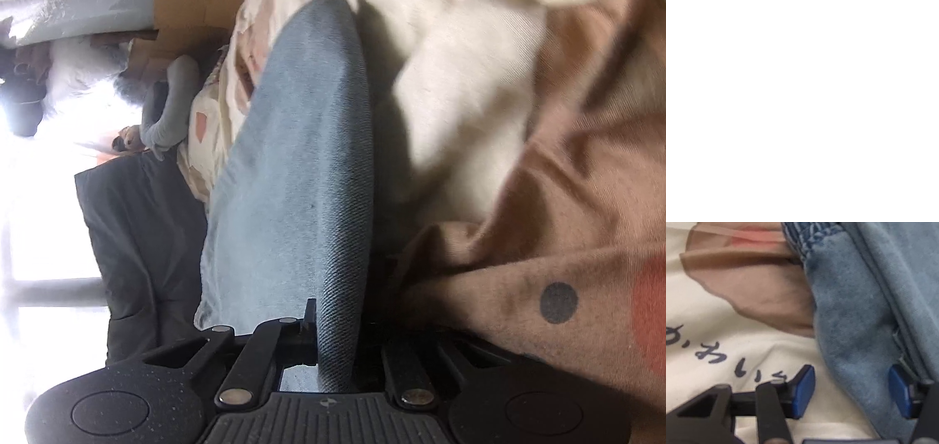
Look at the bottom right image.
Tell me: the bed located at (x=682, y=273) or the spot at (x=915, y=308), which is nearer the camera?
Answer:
The spot at (x=915, y=308) is the nearer one.
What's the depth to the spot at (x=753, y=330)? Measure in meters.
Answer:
The camera is 0.169 m from the spot at (x=753, y=330).
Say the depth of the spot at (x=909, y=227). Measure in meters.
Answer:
Approximately 0.167 m.
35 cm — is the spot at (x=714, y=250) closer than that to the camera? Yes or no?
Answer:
yes
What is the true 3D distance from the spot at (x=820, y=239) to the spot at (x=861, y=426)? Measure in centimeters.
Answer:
roughly 12.3 cm
